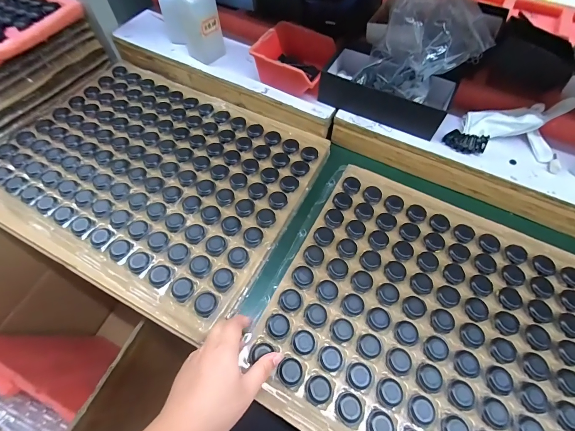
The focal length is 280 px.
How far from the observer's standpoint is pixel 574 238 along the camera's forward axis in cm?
43.9

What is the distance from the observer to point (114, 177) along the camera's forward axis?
1.502ft

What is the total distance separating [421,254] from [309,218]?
17.5 cm

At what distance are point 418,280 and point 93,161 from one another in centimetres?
54.5

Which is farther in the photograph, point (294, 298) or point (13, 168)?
point (13, 168)

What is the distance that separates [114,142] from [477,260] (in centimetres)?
61.9

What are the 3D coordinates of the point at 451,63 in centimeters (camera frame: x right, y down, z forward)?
(22.6, -21.0, 38.9)

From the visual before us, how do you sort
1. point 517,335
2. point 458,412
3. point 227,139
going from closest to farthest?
point 458,412, point 517,335, point 227,139

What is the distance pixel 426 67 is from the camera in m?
0.374

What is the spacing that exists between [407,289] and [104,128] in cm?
57.2

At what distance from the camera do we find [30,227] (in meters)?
0.405

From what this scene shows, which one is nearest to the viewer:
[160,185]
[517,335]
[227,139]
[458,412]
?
[458,412]

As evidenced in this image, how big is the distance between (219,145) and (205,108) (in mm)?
101

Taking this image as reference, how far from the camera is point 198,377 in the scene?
0.281 meters

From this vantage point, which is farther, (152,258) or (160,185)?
(160,185)

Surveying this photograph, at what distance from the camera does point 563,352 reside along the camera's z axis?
0.351 m

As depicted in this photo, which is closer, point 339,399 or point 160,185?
point 339,399

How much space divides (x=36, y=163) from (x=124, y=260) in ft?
0.842

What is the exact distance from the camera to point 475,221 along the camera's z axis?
45.0 cm

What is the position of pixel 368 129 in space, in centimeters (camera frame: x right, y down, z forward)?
(13.6, -14.5, 47.4)

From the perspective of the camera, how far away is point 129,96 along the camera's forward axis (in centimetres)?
55.2

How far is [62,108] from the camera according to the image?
1.719 feet

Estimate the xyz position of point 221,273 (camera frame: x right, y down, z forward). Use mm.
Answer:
(-90, 79, 382)
